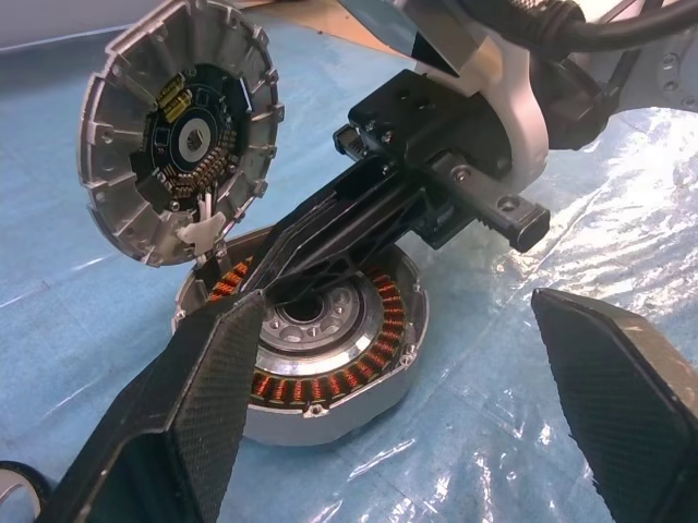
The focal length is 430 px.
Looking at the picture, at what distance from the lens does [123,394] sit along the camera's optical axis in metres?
0.065

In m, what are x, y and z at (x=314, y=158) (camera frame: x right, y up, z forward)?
(-0.026, 0.077, 0.309)

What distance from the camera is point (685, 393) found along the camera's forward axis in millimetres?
62

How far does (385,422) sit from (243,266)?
82mm

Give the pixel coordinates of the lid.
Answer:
(180, 131)

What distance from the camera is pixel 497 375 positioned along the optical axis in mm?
182

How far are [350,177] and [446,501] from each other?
0.385 ft

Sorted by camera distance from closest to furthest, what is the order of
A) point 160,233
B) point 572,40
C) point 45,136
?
point 572,40
point 160,233
point 45,136

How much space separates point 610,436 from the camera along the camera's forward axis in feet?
0.246

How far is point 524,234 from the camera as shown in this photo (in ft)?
0.383

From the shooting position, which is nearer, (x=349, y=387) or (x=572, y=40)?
(x=572, y=40)

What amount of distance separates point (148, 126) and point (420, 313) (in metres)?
0.104

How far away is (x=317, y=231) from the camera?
0.143 m

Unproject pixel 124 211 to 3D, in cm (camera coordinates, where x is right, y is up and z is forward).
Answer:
(-6.3, 1.5, 11.8)

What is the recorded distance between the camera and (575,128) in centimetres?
14.6

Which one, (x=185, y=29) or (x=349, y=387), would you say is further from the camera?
(x=349, y=387)

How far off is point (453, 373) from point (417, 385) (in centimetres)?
1.7

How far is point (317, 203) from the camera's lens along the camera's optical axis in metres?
0.152
